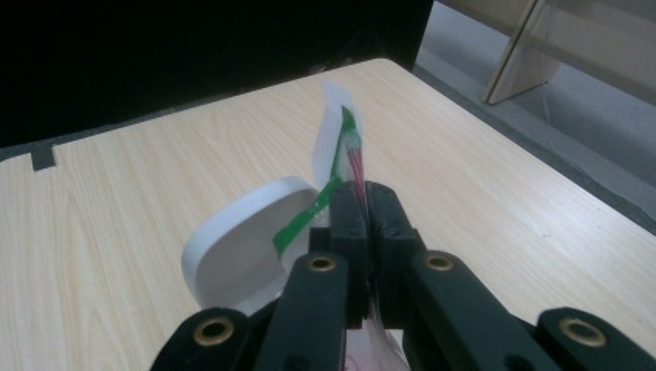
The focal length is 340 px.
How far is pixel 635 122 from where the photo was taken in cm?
173.9

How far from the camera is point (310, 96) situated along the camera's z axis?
0.51 metres

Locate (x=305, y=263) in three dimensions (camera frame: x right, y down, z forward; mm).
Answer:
(-5, 17, 71)

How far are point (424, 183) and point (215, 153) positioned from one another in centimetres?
25.8

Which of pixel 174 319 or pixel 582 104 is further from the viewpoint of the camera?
pixel 582 104

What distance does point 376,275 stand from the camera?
0.271 ft

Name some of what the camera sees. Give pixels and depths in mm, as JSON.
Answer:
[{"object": "white round container", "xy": [240, 252], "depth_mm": 149}]

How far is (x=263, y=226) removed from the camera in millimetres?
150

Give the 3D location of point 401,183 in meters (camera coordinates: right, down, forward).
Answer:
(0.089, -0.003, 0.405)

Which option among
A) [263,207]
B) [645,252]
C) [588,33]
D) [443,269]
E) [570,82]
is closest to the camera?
[443,269]

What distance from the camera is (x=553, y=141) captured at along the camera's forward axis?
1.58 metres

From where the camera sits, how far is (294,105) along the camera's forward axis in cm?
49.3

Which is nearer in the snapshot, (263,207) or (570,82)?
(263,207)

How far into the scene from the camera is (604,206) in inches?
16.10

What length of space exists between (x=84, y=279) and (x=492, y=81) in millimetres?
1824

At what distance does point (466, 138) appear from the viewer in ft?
1.56

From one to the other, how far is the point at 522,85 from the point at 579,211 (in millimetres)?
1671

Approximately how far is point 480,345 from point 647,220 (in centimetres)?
174.2
